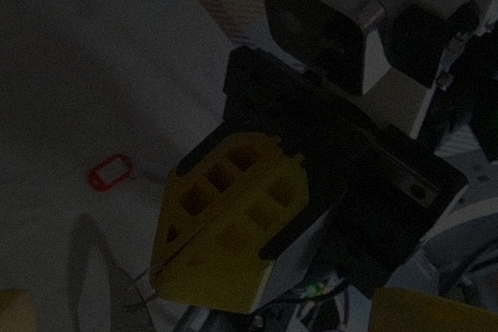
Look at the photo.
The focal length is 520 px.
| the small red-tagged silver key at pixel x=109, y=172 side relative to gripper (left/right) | Left |
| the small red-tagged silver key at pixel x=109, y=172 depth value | 434 millimeters |
